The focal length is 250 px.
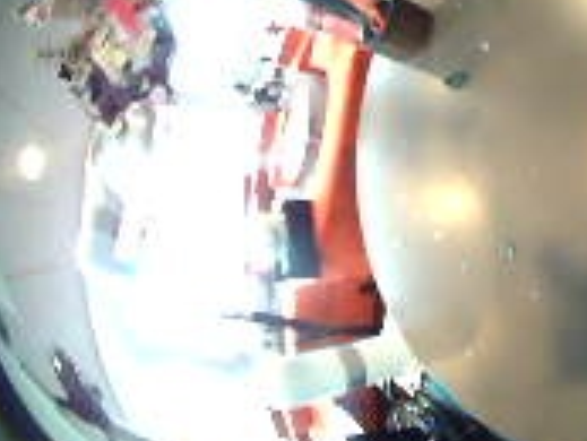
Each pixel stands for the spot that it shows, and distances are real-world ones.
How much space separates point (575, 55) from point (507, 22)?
112 mm

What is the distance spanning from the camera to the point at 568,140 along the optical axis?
13.4cm

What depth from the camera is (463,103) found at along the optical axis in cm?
26.0

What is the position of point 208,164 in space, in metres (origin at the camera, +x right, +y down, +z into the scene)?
(-1.728, -1.012, 5.258)

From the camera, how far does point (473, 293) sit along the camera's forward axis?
273mm

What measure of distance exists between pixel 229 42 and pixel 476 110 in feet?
18.011

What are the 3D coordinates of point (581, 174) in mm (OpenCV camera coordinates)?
(251, -22, 127)

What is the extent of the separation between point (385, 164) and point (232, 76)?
207.09 inches

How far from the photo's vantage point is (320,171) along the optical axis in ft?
3.794

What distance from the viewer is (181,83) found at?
15.343 feet

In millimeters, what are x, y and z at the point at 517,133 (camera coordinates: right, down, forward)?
(235, -83, 188)

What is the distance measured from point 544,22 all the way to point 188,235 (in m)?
5.541

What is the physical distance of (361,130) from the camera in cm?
55.8

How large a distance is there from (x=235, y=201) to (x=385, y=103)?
517.0 centimetres

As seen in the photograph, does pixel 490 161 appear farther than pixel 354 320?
No

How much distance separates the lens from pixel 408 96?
0.377 m

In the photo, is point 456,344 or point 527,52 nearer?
point 527,52

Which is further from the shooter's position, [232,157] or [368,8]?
[232,157]

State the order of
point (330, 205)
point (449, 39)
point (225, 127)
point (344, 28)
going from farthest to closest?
point (225, 127)
point (330, 205)
point (344, 28)
point (449, 39)

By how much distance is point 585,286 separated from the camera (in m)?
0.135

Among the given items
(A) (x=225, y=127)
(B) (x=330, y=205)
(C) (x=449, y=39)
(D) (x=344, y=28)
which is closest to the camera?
(C) (x=449, y=39)

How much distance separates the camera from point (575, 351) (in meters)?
0.144

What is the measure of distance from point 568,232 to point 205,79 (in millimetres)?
5661
